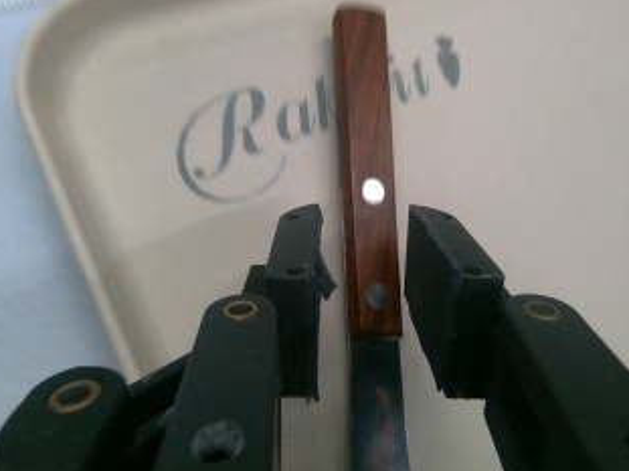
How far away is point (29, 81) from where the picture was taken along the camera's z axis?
0.106m

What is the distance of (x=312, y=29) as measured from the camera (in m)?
0.141

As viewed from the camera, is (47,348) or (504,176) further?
(504,176)

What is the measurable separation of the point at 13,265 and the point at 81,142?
0.035 m

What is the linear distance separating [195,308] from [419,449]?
68mm

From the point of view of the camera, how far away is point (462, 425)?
116 mm

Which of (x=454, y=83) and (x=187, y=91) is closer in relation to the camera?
(x=187, y=91)

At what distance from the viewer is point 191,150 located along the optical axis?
12.1 cm

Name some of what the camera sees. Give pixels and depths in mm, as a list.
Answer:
- knife [367,197]: 105 mm
- tray [599,176]: 147 mm

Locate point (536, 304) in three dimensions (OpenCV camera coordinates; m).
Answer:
(0.037, 0.011, 0.072)

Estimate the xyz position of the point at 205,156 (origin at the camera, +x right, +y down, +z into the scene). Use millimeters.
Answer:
(-30, -22, 121)

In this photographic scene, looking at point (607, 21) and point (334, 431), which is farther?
point (607, 21)

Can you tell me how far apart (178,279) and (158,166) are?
3.1 centimetres

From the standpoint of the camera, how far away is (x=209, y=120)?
0.407ft

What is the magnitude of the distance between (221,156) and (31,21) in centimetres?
6.8

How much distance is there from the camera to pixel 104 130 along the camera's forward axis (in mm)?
117

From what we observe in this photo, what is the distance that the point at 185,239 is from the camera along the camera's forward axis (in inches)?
4.47

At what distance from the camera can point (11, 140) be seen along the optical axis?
114 millimetres
